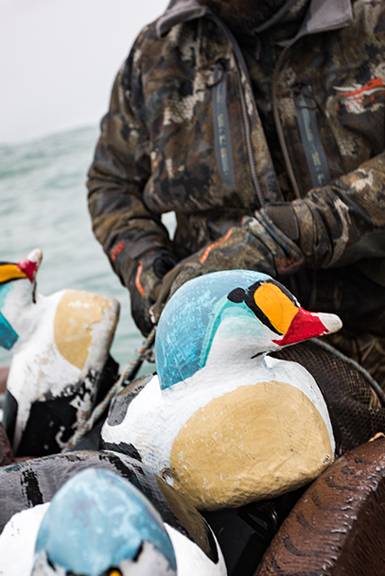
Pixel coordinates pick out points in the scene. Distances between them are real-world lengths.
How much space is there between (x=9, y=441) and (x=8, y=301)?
0.28m

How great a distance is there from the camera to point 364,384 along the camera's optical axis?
102 cm

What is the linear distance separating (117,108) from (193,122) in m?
0.32

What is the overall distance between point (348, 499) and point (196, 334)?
273 millimetres

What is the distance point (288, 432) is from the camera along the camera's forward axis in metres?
0.82

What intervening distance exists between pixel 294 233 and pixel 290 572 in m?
0.65

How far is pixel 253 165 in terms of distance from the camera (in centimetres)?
143

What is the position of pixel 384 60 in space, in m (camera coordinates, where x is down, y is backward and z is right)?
(-0.46, -1.39, 0.39)

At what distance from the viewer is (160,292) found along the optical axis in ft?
4.33

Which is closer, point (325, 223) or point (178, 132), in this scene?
point (325, 223)

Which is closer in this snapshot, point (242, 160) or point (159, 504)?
point (159, 504)

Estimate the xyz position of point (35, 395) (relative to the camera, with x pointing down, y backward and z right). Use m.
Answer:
(0.21, -1.23, -0.30)

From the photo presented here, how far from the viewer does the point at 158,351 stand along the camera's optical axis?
89 cm

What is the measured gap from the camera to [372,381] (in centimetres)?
105

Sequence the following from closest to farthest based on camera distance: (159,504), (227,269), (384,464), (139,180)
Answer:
1. (159,504)
2. (384,464)
3. (227,269)
4. (139,180)

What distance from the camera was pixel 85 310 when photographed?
128 centimetres

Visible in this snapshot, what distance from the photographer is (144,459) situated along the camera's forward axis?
0.85 m

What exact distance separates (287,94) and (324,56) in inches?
4.2

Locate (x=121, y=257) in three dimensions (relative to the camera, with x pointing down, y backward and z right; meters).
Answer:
(-0.08, -1.65, -0.18)

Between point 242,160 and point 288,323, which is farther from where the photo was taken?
point 242,160

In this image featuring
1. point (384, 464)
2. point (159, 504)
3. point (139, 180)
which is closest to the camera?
point (159, 504)

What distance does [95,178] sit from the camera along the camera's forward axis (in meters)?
1.83

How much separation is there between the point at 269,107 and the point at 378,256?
1.34 feet
